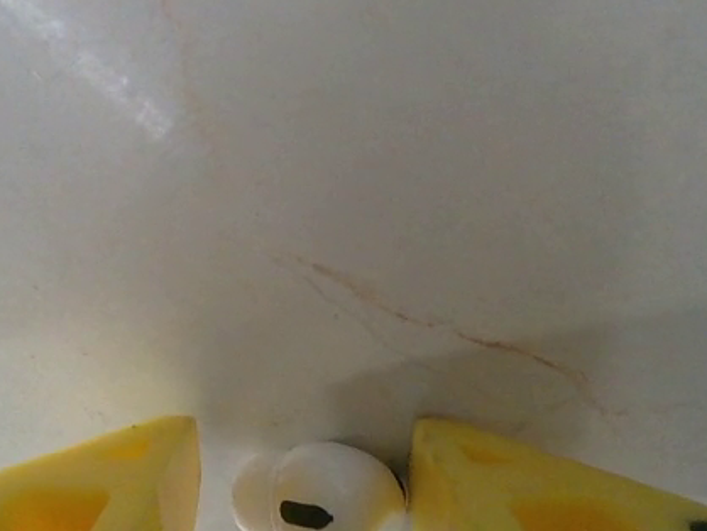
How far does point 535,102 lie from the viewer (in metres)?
0.067

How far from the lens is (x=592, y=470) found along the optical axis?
7.7 centimetres

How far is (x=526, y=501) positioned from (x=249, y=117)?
0.164 feet

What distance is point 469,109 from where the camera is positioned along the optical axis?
6.7 centimetres

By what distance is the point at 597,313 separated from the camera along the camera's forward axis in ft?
0.262

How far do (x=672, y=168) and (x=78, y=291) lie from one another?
71mm

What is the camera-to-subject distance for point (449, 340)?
84 mm

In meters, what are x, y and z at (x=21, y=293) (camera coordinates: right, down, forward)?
(-0.045, 0.004, 0.086)

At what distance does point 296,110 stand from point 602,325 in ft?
0.143

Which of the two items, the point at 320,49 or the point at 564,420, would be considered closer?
the point at 320,49

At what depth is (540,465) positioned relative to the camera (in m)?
0.078

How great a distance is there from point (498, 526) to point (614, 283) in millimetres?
30

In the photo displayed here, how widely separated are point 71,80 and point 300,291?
0.036 m

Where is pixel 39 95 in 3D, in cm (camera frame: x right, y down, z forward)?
(-3.5, -1.9, 7.0)

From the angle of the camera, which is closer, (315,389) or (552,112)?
(552,112)

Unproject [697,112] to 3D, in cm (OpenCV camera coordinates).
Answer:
(3.3, -1.5, 6.6)

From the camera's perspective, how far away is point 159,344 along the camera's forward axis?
8.9 centimetres

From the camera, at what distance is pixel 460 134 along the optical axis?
0.069 meters

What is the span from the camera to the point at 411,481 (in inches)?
3.76
